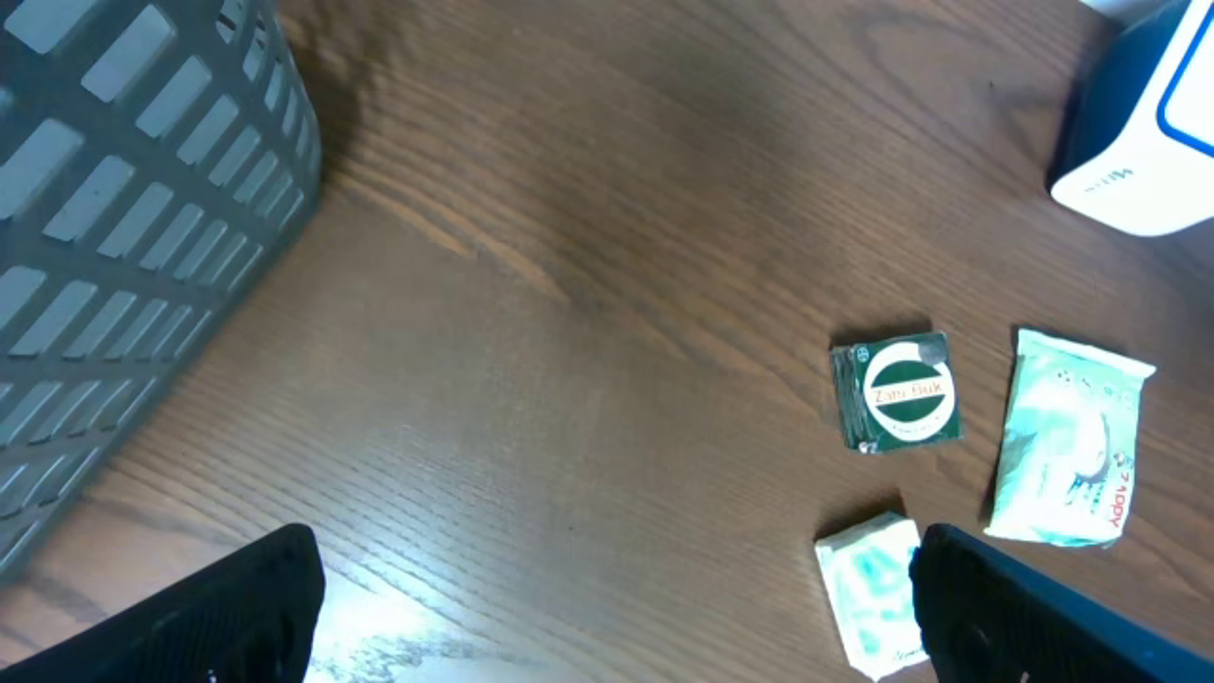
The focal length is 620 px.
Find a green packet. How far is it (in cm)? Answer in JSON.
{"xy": [896, 387], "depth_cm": 34.4}
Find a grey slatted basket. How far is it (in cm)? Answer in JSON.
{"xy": [162, 131], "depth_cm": 18.2}
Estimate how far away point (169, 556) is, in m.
0.301
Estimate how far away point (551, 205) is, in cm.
35.1
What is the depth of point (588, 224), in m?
0.353
